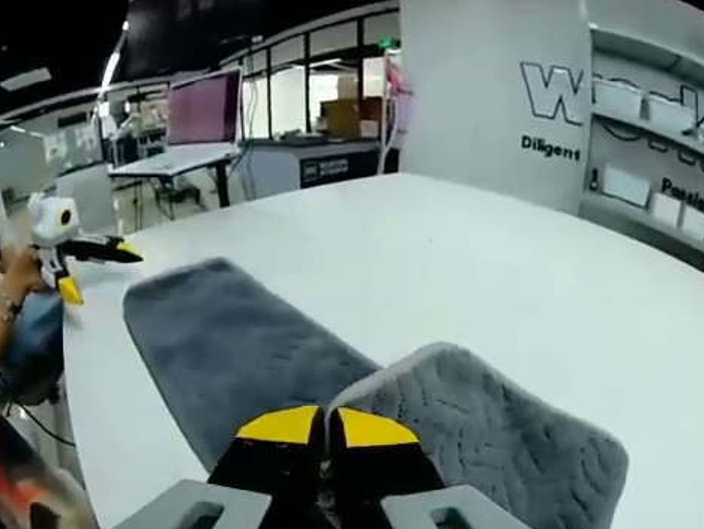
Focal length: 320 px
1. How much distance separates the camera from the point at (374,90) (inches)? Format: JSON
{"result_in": 127.8}
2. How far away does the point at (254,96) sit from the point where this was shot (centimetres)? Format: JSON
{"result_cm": 448.7}
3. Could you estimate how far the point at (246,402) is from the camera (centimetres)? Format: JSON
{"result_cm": 23.6}
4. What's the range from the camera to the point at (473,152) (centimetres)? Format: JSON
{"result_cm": 243.0}
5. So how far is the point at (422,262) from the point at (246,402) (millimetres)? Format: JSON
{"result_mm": 349}
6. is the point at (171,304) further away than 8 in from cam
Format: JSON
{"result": true}
